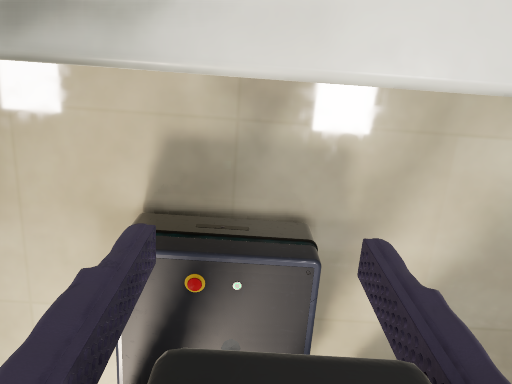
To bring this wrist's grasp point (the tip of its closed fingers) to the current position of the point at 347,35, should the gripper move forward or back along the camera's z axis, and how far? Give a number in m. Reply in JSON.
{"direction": "forward", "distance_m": 0.056}

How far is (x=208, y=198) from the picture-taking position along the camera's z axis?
1180 millimetres

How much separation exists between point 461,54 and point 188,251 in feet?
2.631

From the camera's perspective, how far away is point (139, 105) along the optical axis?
3.610 ft

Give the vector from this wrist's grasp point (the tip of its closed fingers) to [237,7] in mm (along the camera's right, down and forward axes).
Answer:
(-11, -120, 52)

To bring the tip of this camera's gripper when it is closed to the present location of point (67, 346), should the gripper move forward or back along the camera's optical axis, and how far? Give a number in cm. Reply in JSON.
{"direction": "back", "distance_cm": 7.4}

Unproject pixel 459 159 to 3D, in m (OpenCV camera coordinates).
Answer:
(0.558, -0.089, 1.149)

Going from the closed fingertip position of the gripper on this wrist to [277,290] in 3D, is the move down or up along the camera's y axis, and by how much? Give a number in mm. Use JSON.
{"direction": "down", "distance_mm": 206}

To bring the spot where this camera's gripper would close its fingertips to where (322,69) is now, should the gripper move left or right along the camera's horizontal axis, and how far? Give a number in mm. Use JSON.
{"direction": "right", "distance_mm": 35}

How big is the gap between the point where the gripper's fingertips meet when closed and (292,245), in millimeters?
866

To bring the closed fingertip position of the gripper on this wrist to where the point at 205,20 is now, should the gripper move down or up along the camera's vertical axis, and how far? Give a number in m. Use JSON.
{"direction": "up", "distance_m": 0.114}

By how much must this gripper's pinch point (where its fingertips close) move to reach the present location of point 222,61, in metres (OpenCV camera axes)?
(-0.019, -0.094, 0.060)

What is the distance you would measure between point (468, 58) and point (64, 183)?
3.744ft

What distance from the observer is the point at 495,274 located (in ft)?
4.127

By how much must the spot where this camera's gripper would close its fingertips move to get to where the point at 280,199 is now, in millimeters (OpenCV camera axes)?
(68, -2, 1015)

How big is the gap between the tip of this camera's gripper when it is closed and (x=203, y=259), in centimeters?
80.4

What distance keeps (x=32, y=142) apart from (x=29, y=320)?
22.38 inches

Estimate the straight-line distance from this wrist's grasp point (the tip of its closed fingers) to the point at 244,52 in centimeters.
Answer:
11.5

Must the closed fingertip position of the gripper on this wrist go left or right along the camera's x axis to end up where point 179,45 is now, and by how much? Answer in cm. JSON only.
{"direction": "left", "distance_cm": 4.2}

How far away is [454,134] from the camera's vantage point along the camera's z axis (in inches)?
44.38
